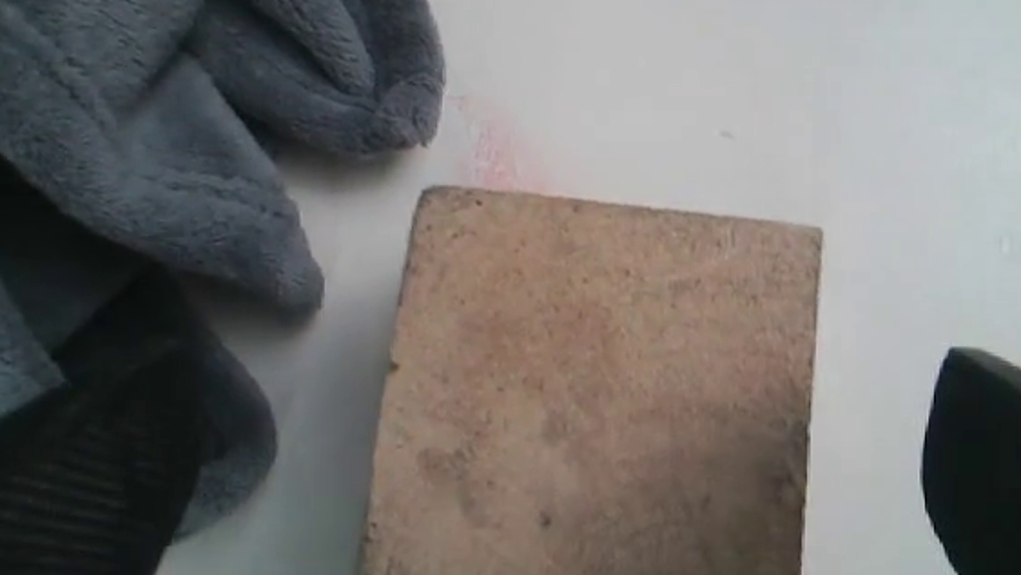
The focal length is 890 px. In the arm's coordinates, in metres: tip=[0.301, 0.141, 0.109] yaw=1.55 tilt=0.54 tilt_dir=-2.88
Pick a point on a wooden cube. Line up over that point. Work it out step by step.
Wooden cube: at (597, 425)
Going straight down, the gripper lands at: (587, 431)
Offset right in the image ≈ 0.002 m
Offset up in the image ≈ 0.001 m
Image right, in the arm's axes = (cos(yaw), sin(yaw)) = (cos(1.55), sin(1.55)) = (0.021, 1.000)
Image up, in the arm's axes = (-sin(yaw), cos(yaw)) = (-1.000, 0.021)
Move = offset right × image right + offset up × image up = 0.002 × (0.021, 1.000) + 0.001 × (-1.000, 0.021) = (-0.001, 0.002) m
Goal = tip + move = (0.301, 0.141) + (-0.001, 0.002) = (0.300, 0.143) m
Length of the move = √((-0.001)² + 0.002²) = 0.002 m
Lined up to begin with (within 0.02 m)? 0.002 < 0.02, so yes
